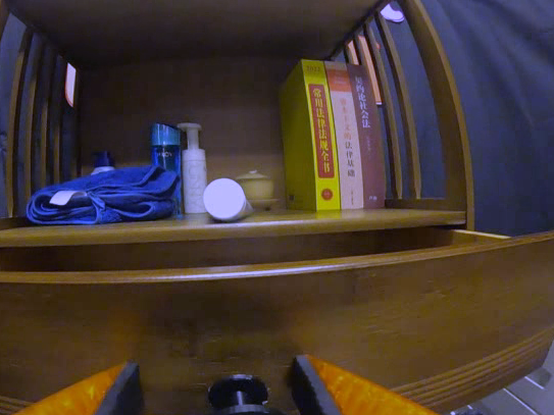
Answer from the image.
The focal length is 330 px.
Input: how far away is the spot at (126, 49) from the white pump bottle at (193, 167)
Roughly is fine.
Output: 13 in
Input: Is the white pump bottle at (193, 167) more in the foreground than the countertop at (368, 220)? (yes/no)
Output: no
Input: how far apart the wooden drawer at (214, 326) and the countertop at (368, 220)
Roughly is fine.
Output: 9 in
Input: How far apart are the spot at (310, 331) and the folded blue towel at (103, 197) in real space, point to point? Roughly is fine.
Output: 13 in
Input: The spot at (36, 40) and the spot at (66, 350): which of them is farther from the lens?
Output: the spot at (36, 40)
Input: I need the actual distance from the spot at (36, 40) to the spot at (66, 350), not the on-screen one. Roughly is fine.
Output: 24 in
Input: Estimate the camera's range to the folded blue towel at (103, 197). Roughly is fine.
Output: 14 in
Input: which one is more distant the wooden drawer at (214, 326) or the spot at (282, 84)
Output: the spot at (282, 84)
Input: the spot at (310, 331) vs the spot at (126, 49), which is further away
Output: the spot at (126, 49)
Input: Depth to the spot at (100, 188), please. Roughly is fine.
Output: 15 in
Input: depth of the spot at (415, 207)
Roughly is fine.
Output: 17 in
